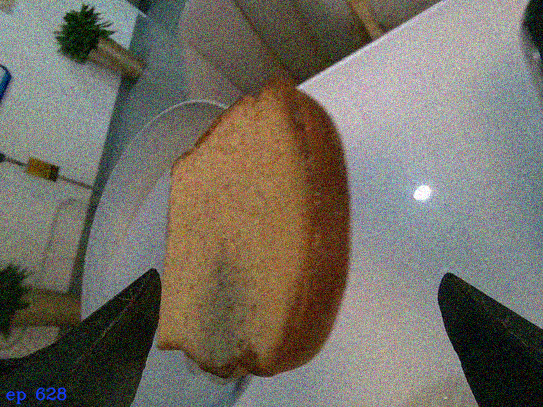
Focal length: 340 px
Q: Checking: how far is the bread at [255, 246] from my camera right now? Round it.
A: 5 inches
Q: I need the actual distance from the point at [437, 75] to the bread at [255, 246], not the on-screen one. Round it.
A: 18 inches
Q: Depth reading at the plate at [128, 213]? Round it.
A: 11 inches
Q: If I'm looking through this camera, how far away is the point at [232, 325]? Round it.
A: 5 inches
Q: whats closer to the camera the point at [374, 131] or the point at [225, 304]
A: the point at [225, 304]
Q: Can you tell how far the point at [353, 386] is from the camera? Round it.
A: 16 inches
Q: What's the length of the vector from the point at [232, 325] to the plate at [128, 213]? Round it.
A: 8 inches
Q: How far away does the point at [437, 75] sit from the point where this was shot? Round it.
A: 19 inches
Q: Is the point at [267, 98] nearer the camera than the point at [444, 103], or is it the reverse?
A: the point at [267, 98]
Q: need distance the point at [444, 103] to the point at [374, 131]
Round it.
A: 4 inches
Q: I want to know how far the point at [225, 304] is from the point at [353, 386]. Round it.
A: 14 inches
